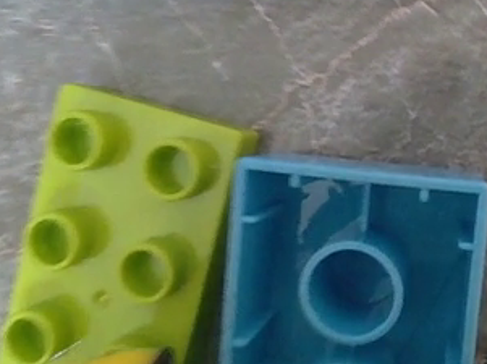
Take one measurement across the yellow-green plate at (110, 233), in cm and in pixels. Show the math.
Real size ≈ 3.0 cm
Opposite edges: (23, 233), (212, 278)
Size in the image = sqrt((212 - 23)^2 + (278 - 233)^2) = 194 px
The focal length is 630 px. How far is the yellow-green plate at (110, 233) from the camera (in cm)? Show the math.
Distance from the camera = focal length * real size / size in the image = 630 * 3.0 / 194 = 9.7 cm
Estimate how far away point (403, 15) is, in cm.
10.0
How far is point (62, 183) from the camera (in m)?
0.10
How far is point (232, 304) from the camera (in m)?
0.08
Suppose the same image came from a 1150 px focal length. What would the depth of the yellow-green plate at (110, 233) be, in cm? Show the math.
Distance from the camera = focal length * real size / size in the image = 1150 * 3.0 / 194 = 17.8 cm
